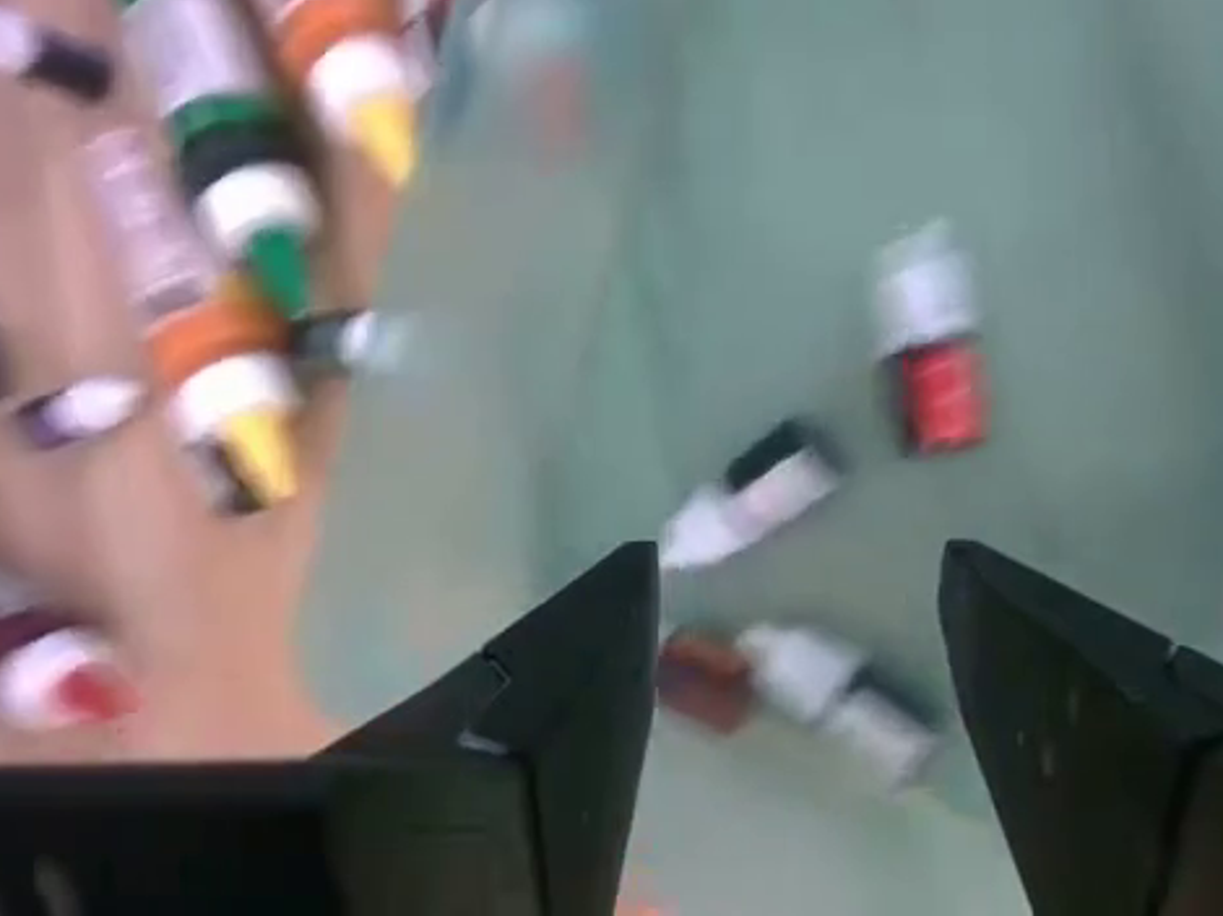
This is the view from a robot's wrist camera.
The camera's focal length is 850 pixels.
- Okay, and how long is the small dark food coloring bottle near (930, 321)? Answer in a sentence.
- The actual length of the small dark food coloring bottle near (930, 321) is close to 5.2 cm.
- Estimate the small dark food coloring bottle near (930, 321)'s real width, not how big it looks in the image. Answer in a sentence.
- The true width of the small dark food coloring bottle near (930, 321) is 2.1 cm.
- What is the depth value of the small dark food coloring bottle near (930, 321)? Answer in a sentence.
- The small dark food coloring bottle near (930, 321) sits 19.6 cm from the camera.
